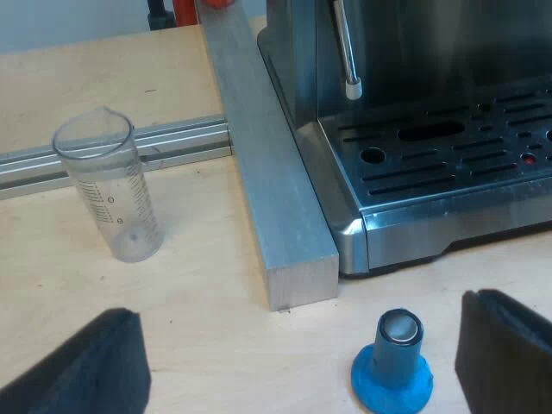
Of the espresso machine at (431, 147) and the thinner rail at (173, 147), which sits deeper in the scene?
the thinner rail
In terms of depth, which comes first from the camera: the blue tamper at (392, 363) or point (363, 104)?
the blue tamper at (392, 363)
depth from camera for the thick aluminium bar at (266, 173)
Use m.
0.400 m
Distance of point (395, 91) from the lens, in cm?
44.3 cm
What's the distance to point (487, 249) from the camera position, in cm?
40.7 cm
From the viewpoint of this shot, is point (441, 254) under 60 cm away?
yep
